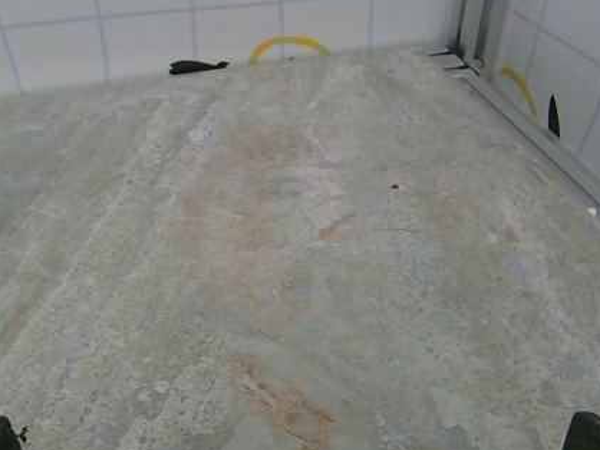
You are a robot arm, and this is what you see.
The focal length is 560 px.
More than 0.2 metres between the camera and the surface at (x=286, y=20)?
yes
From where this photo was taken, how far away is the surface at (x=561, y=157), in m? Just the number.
0.373
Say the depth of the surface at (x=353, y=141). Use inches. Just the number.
13.9
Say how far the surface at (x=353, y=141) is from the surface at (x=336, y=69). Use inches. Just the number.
4.0
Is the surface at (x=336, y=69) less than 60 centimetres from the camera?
yes
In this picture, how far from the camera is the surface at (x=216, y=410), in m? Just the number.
0.208
